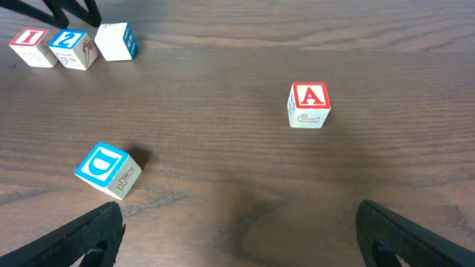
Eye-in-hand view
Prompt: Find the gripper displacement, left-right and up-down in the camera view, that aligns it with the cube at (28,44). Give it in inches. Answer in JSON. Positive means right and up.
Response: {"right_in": -8.6, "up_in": 2.0}

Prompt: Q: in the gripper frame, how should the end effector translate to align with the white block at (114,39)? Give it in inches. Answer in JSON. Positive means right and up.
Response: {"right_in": -5.1, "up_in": 2.2}

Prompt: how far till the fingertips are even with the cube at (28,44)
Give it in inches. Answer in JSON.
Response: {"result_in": 7.6}

